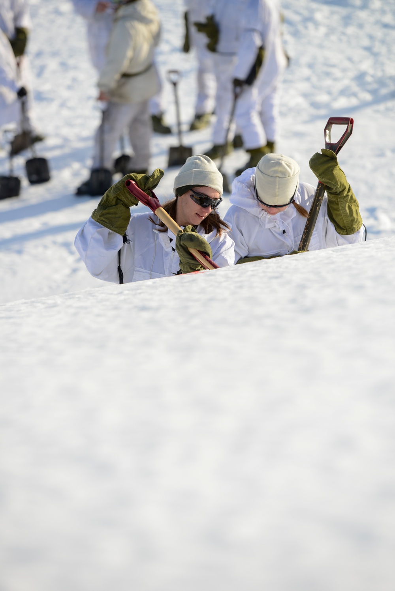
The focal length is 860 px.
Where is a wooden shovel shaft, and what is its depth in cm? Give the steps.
Location: (167, 221)
Edge pixels: (128, 180), (213, 268)
Size in pixels = √((213 - 128)² + (268 - 180)²) = 122 px
Actual size ≈ 53.6 cm
Depth = focal length × actual size / size in pixels = 860 × 53.6 / 122 = 377.8 cm
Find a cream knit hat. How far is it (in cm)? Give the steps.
Location: (276, 178)
Edge pixels: (273, 204), (279, 154)
Size in pixels = √((279 - 273)² + (204 - 154)²) = 50 px
Actual size ≈ 24.6 cm
Depth = focal length × actual size / size in pixels = 860 × 24.6 / 50 = 423.1 cm
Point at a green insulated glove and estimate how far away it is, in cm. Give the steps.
Location: (337, 193)
Edge pixels: (321, 150), (353, 233)
Size in pixels = √((353 - 321)² + (233 - 150)²) = 89 px
Actual size ≈ 43.2 cm
Depth = focal length × actual size / size in pixels = 860 × 43.2 / 89 = 417.4 cm
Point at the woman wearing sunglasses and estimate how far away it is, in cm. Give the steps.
Location: (149, 234)
Edge pixels: (81, 257), (221, 200)
Size in pixels = √((221 - 81)² + (257 - 200)²) = 151 px
Actual size ≈ 68.5 cm
Depth = focal length × actual size / size in pixels = 860 × 68.5 / 151 = 390.1 cm
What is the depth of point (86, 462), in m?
2.315
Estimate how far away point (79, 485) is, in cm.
227.4
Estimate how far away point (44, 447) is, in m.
2.352
